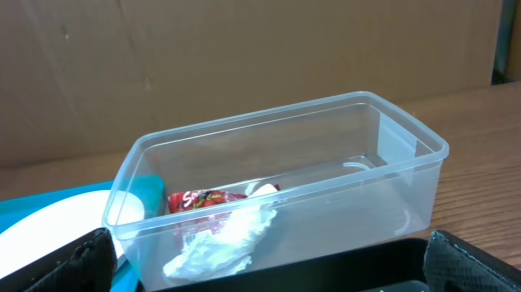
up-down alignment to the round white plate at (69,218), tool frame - down: 8 inches
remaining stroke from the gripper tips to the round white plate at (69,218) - 10 inches
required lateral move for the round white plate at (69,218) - left
